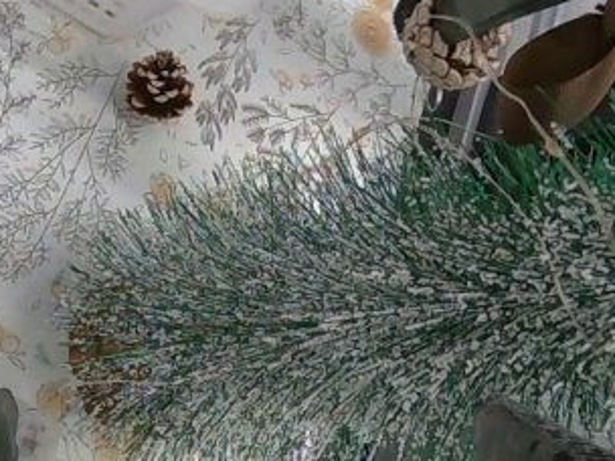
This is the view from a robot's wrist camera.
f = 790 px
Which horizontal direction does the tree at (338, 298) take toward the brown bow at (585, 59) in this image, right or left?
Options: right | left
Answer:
right
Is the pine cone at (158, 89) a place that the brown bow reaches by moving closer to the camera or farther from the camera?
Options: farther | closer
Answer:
farther
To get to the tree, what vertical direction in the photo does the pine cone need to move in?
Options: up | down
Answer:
down
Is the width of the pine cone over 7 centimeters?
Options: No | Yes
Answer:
No
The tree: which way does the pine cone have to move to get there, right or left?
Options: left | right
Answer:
right
